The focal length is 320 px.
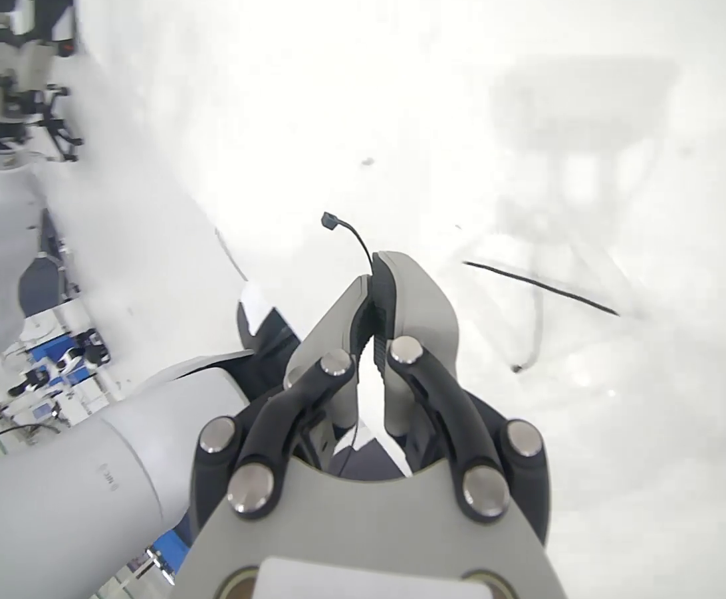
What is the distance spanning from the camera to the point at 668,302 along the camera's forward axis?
0.491ft

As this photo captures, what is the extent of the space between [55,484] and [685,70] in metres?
0.691

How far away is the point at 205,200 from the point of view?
1.115ft

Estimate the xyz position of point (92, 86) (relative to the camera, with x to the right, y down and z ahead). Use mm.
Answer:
(-1963, -1535, 1976)

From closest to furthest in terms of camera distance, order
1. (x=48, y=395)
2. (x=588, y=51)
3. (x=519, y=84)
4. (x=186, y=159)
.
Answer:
1. (x=588, y=51)
2. (x=519, y=84)
3. (x=186, y=159)
4. (x=48, y=395)

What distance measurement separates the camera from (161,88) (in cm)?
30.8

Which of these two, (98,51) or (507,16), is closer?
(507,16)

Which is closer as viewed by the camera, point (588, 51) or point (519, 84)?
point (588, 51)

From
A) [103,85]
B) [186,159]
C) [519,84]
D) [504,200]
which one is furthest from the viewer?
[103,85]

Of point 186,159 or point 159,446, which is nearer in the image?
point 186,159

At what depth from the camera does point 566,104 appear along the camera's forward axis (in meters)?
0.138

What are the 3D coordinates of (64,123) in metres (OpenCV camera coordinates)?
(-2.505, -1.458, 2.296)

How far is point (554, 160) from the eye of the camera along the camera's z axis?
15.1cm

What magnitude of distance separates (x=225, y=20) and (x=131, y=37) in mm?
180

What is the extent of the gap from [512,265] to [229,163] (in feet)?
0.885

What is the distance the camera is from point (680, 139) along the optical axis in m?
0.120

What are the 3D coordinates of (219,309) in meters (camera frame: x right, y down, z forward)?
(-0.887, 0.056, 1.973)

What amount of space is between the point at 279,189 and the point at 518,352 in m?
0.228

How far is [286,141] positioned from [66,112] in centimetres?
354.8

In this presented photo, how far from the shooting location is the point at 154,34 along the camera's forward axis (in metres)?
0.285

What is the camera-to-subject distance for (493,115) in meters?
0.157

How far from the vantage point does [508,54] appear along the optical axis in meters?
0.141

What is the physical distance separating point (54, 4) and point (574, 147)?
2.925 metres
